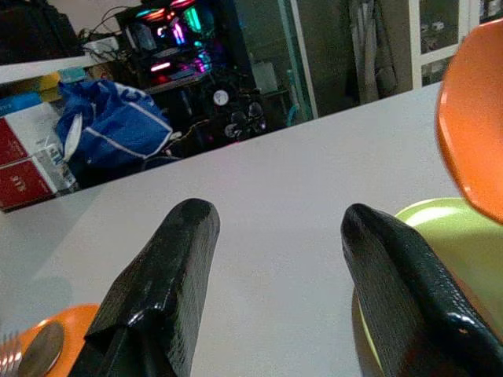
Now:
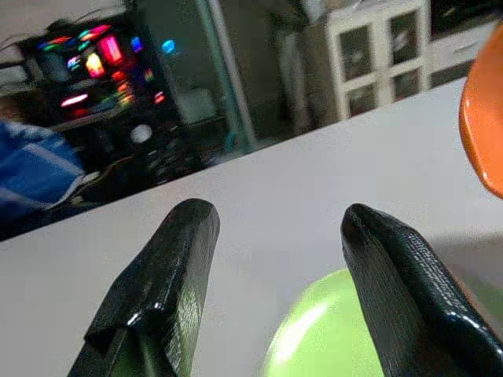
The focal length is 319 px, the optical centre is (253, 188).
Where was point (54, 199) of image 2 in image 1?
[148, 151]
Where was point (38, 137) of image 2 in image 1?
[136, 97]
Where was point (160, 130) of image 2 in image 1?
[237, 96]
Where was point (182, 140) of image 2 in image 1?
[257, 105]
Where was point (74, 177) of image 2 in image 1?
[164, 134]
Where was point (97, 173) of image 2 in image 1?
[180, 132]
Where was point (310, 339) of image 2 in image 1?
hidden
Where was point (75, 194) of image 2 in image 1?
[165, 148]
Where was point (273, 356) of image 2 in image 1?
hidden
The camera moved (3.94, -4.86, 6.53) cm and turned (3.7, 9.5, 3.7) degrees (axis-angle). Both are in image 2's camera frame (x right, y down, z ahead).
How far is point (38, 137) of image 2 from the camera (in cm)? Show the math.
Match in image 1: (136, 97)
Lens distortion: small
With the camera's turn undone = (136, 97) rotated by (-3.7, -9.5, -3.7) degrees = (68, 123)
Shift in x = 68 - 38 = 30 px
Pixels from centre = 68 - 253 = -185 px
Depth = (focal length * move right - pixels from centre * move ahead) / shift = (319 * 3.94 - (-185) * 6.53) / 30 = (1256.86 - (-1208.05)) / 30 = 2464.91 / 30 = 82.2 cm
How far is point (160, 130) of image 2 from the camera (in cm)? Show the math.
Match in image 1: (237, 96)
Lens distortion: small
With the camera's turn undone = (237, 96) rotated by (-3.7, -9.5, -3.7) degrees = (178, 119)
Shift in x = 178 - 160 = 18 px
Pixels from centre = 178 - 253 = -75 px
Depth = (focal length * move right - pixels from centre * move ahead) / shift = (319 * 3.94 - (-75) * 6.53) / 18 = (1256.86 - (-489.75)) / 18 = 1746.61 / 18 = 97.0 cm
